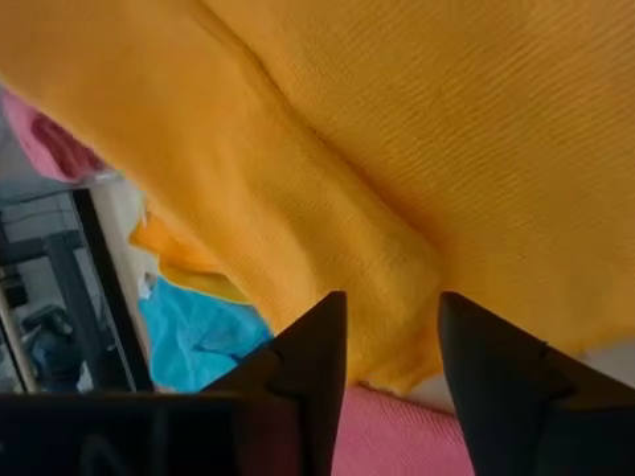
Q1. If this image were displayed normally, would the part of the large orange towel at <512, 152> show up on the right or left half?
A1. right

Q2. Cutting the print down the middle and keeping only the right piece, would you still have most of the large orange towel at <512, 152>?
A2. yes

